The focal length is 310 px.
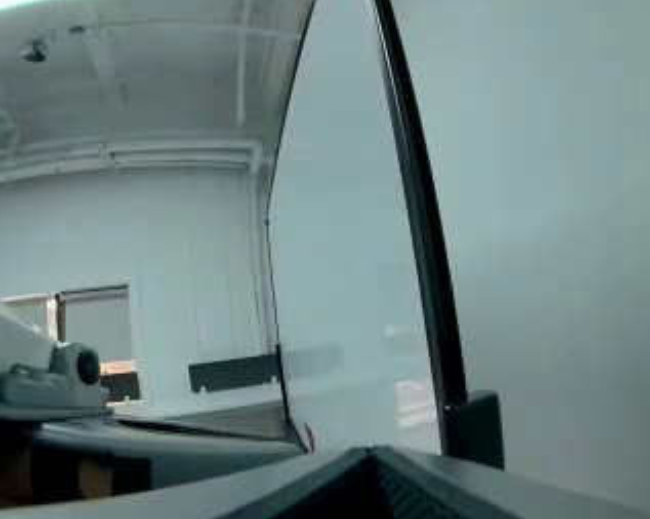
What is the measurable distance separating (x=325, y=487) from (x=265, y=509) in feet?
0.066

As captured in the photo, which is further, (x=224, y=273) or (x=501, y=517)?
(x=224, y=273)

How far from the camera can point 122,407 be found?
2.221 meters

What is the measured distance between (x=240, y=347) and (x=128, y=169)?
211.7 cm

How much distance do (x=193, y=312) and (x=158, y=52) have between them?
2387 millimetres

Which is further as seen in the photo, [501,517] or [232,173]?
[232,173]

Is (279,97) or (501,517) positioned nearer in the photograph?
(501,517)

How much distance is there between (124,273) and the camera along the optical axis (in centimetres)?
270.3

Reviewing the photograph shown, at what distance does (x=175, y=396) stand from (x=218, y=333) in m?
0.690

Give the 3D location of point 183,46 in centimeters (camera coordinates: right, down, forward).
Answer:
(-127.6, -190.5, 245.9)

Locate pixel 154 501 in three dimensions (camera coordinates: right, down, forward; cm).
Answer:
(-4.5, 5.8, 6.0)

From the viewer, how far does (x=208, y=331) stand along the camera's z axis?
2.748m

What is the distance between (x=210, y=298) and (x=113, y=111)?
6.991ft

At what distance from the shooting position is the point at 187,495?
6.4cm

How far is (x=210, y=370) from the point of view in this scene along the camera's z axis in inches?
100.91

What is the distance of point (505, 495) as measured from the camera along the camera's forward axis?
5.6 cm

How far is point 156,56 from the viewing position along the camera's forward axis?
8.192ft

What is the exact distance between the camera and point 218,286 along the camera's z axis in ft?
9.452

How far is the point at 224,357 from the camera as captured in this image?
2716 mm

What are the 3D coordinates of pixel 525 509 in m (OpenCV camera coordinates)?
(0.046, 0.057, 0.048)

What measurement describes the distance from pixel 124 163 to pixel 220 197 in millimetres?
969
